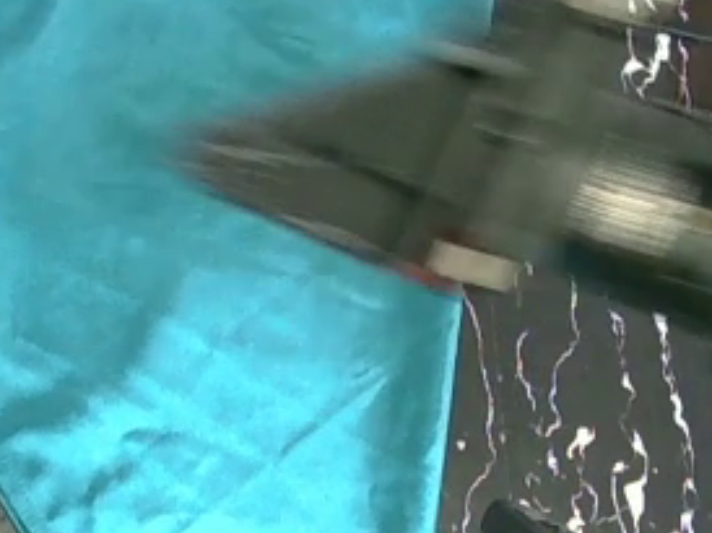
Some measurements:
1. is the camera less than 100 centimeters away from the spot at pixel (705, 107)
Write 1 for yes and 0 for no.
1
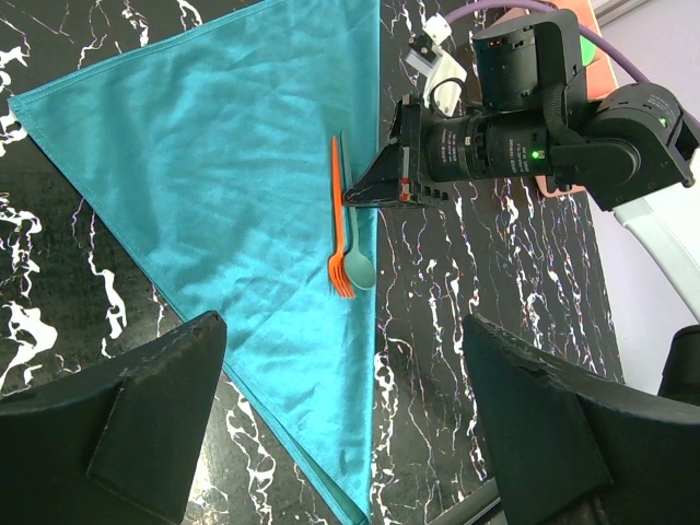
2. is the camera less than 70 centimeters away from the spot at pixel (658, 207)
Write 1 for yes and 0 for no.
1
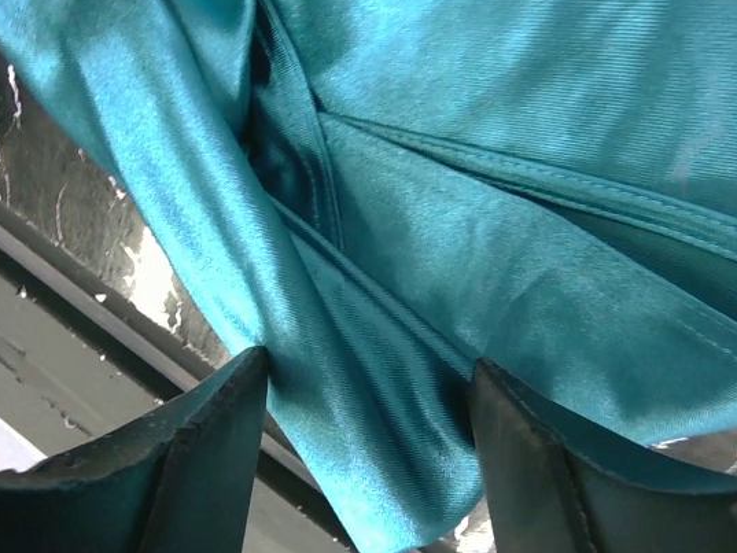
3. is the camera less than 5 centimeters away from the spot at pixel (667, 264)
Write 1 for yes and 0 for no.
0
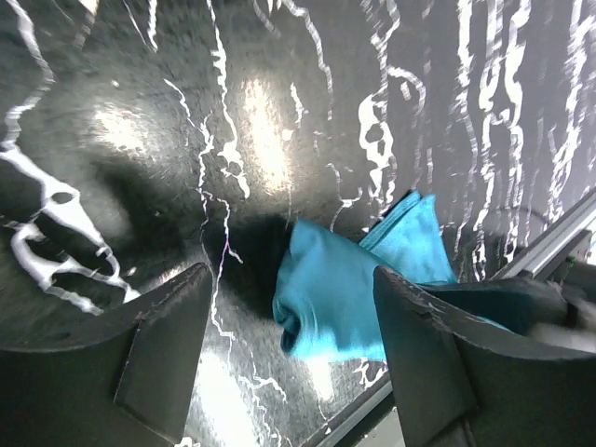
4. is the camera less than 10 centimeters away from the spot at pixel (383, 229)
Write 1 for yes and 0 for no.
0
